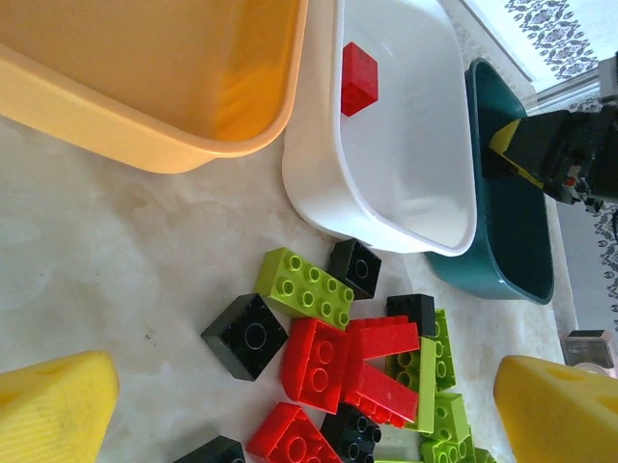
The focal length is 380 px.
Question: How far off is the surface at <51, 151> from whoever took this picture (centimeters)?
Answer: 17.1 cm.

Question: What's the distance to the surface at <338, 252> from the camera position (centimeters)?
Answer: 26.6 cm.

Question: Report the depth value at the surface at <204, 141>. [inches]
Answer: 5.8 in.

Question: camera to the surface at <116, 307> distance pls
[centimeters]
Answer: 17.6 cm.

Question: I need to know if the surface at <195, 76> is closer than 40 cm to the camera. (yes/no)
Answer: Yes.

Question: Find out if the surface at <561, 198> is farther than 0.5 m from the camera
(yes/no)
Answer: No.

